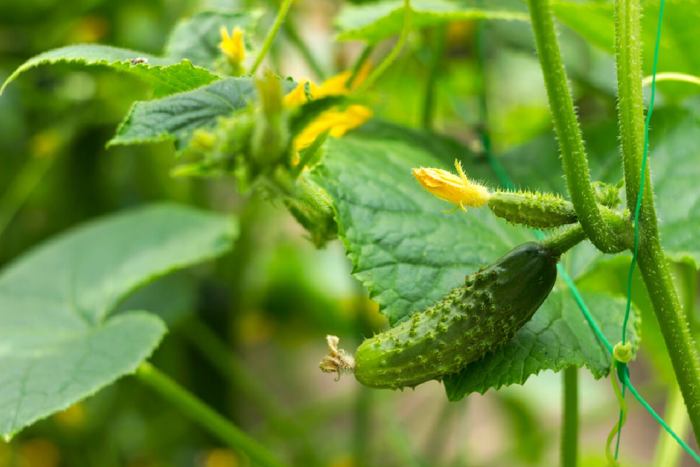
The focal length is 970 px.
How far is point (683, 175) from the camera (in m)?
0.416
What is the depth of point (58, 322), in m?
0.479
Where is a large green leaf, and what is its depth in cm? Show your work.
Location: (439, 250)
Endpoints: (324, 160), (604, 373)
Apparent span = √((604 − 324)² + (373 − 160)²) = 352 px
True span ≈ 13.0 cm
Distance from the camera = focal length × true span / apparent span = 970 × 13.0 / 352 = 35.8 cm
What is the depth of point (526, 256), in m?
0.318
